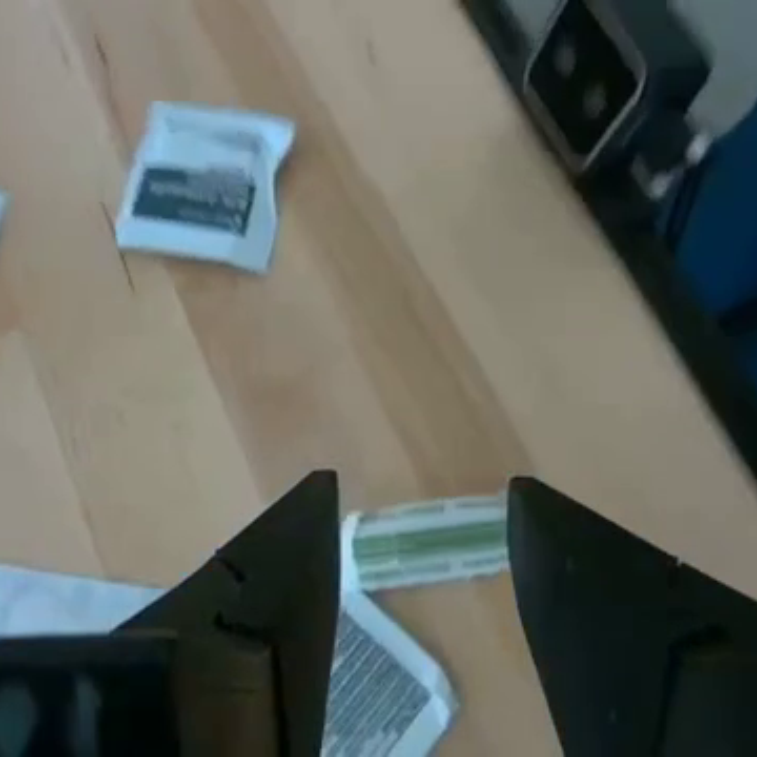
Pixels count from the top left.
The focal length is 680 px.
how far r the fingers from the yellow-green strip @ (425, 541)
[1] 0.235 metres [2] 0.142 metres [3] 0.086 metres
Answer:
[3] 0.086 metres
